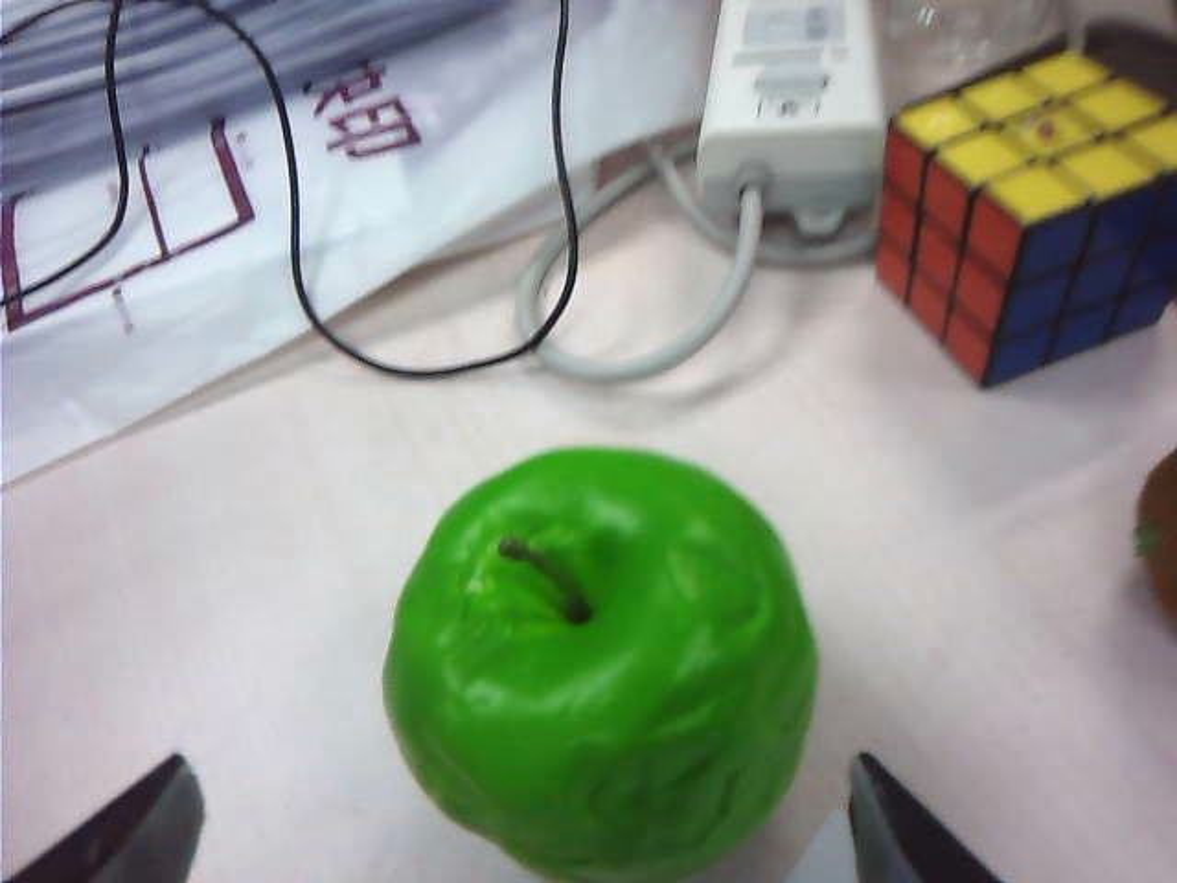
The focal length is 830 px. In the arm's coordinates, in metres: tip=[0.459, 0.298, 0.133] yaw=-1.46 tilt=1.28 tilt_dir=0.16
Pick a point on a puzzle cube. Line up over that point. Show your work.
Puzzle cube: at (1027, 210)
Where the gripper would land: (585, 871)
Error right in the image ≈ 0.100 m
Error up in the image ≈ 0.133 m
Image right, in the arm's axes = (cos(yaw), sin(yaw)) = (cos(-1.46), sin(-1.46)) = (0.111, -0.994)
Image up, in the arm's axes = (-sin(yaw), cos(yaw)) = (0.994, 0.111)
Move = error right × image right + error up × image up = 0.100 × (0.111, -0.994) + 0.133 × (0.994, 0.111) = (0.143, -0.085) m
Goal = tip + move = (0.459, 0.298) + (0.143, -0.085) = (0.602, 0.213) m
Length of the move = √(0.143² + (-0.085)²) = 0.166 m
Lined up to begin with (within 0.02 m)? 0.166 ≥ 0.02, so no
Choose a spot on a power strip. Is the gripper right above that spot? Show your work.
Power strip: at (795, 118)
Where the gripper would land: (585, 871)
Error right in the image ≈ 0.057 m
Error up in the image ≈ 0.206 m
Image right, in the arm's axes = (cos(yaw), sin(yaw)) = (cos(-1.46), sin(-1.46)) = (0.111, -0.994)
Image up, in the arm's axes = (-sin(yaw), cos(yaw)) = (0.994, 0.111)
Move = error right × image right + error up × image up = 0.057 × (0.111, -0.994) + 0.206 × (0.994, 0.111) = (0.211, -0.034) m
Goal = tip + move = (0.459, 0.298) + (0.211, -0.034) = (0.670, 0.264) m
Length of the move = √(0.211² + (-0.034)²) = 0.214 m
Lined up (within 0.02 m)? 0.214 ≥ 0.02, so no
